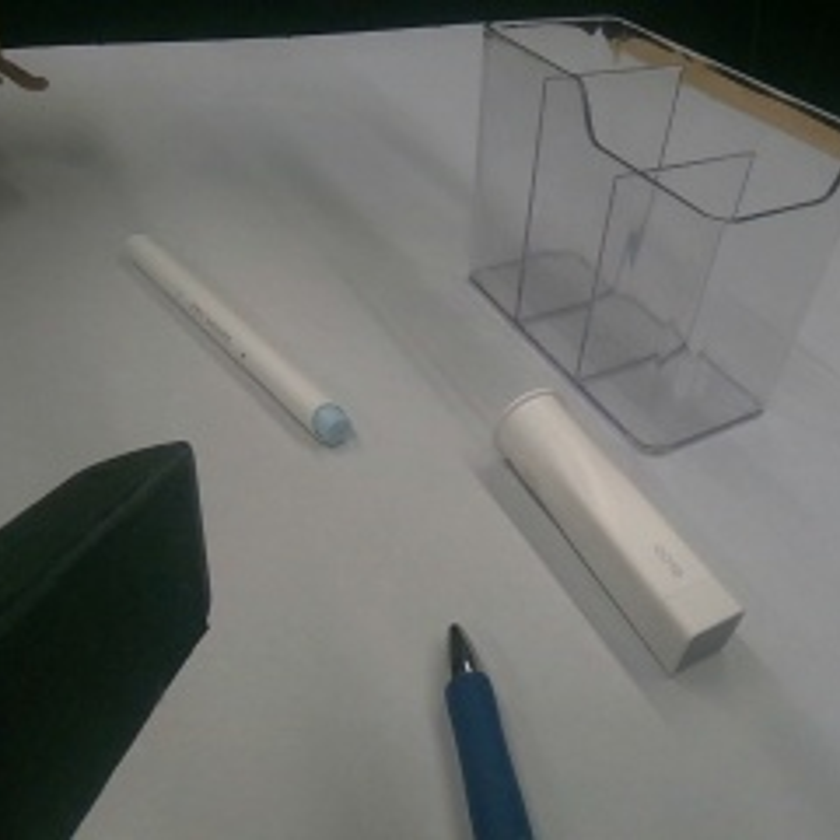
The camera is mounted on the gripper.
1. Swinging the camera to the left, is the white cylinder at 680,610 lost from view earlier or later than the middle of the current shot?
earlier
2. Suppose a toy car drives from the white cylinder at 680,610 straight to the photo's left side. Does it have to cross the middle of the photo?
yes
